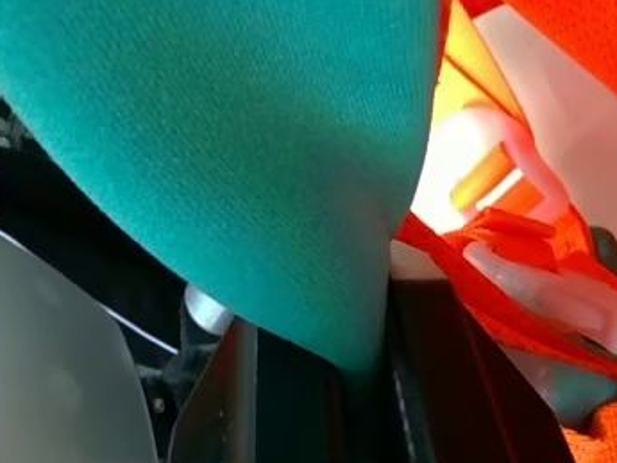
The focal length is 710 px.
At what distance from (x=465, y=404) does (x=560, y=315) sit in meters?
0.069

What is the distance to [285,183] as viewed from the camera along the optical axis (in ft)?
0.213

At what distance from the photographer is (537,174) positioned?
17.1cm

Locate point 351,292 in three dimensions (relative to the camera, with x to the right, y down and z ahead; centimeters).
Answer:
(0.4, 0.6, 6.8)

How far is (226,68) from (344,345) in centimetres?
2.8

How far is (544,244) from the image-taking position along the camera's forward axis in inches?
6.06

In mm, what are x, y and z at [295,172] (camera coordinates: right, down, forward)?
(-1, -6, 65)

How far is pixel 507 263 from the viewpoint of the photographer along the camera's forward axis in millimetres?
143

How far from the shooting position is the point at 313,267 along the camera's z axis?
66 millimetres

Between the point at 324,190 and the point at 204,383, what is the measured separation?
21 millimetres

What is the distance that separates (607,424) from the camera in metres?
0.114

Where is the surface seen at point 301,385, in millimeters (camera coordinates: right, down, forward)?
(-1, 14, 63)

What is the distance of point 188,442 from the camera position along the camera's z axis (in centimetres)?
6.1

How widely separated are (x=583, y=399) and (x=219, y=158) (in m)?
0.083

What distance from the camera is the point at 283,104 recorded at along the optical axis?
6.3 centimetres

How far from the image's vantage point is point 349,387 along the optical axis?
0.070 m
